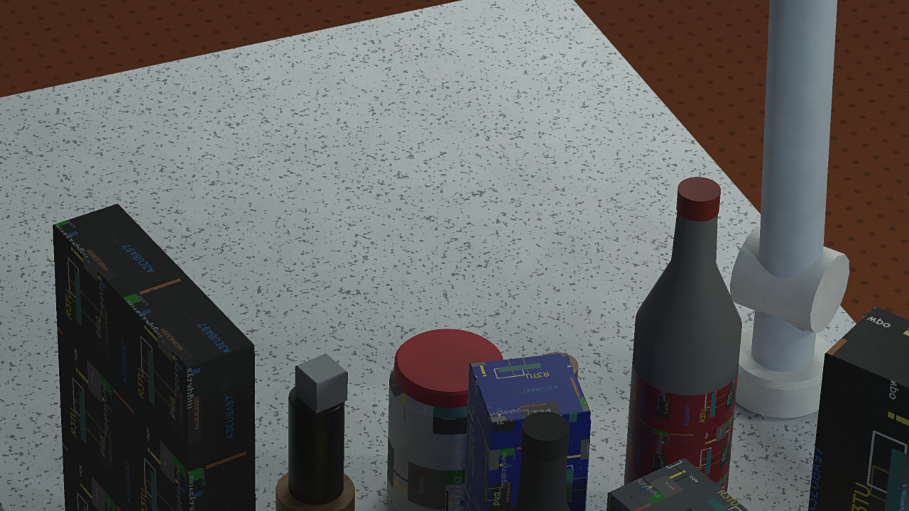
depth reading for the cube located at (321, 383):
261 centimeters
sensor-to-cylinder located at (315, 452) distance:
265 centimeters
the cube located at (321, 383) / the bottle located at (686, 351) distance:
26 centimeters
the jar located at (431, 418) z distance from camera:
268 centimeters
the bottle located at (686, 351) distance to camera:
262 centimeters
